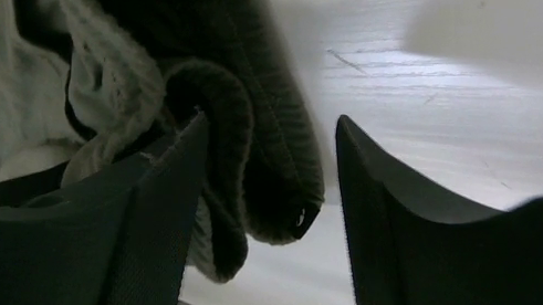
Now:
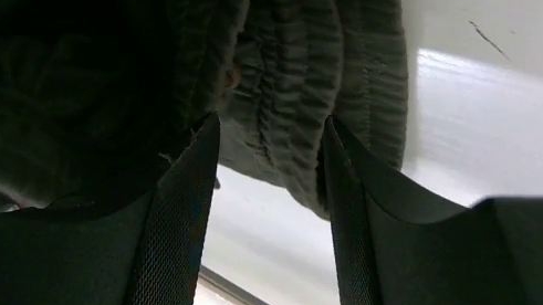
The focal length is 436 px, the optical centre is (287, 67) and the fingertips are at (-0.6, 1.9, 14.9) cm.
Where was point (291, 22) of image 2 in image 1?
[205, 86]
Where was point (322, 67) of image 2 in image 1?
[239, 111]
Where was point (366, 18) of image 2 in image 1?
[252, 62]
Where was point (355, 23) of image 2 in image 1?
[247, 70]
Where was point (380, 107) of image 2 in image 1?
[291, 136]
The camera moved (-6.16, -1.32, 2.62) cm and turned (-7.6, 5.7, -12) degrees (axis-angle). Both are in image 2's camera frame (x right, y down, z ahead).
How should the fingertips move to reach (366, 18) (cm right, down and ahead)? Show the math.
Match in image 1: (252, 62)
Lens distortion: small
Without the rotation = (252, 62) rotated by (7.6, -5.7, 12) degrees = (215, -8)
Shift in x = 215 - 366 = -151 px
Pixels from centre = 215 - 287 = -72 px
Depth = (focal length * move right - pixels from centre * move ahead) / shift = (436 * (-6.16) - (-72) * 2.62) / (-151) = (-2685.76 - (-188.64)) / (-151) = -2497.12 / (-151) = 16.5 cm
Right of the camera = (x - centre x) * depth / focal length = (366 - 287) * 16.5 / 436 = 3.0 cm
Down from the camera = (y - centre y) * depth / focal length = (18 - 67) * 16.5 / 436 = -1.9 cm
From the fingertips = (right, down, depth) - fingertips = (3.0, -1.9, 16.5) - (-0.6, 1.9, 14.9) = (3.6, -3.8, 1.6) cm
Would closing now pinch that exact spot? no
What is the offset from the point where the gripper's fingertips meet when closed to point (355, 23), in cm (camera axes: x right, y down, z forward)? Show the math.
Match in image 1: (247, 70)
Lens distortion: small
Without the rotation = (247, 70) rotated by (7.6, -5.7, 12) degrees = (209, -1)
Shift in x = 209 - 355 = -146 px
Pixels from centre = 209 - 287 = -78 px
Depth = (focal length * move right - pixels from centre * move ahead) / shift = (436 * (-6.16) - (-78) * 2.62) / (-146) = (-2685.76 - (-204.36)) / (-146) = -2481.4 / (-146) = 17.0 cm
Right of the camera = (x - centre x) * depth / focal length = (355 - 287) * 17.0 / 436 = 2.7 cm
Down from the camera = (y - centre y) * depth / focal length = (23 - 67) * 17.0 / 436 = -1.7 cm
From the fingertips = (right, down, depth) - fingertips = (2.7, -1.7, 17.0) - (-0.6, 1.9, 14.9) = (3.3, -3.6, 2.1) cm
Would closing now pinch that exact spot? no
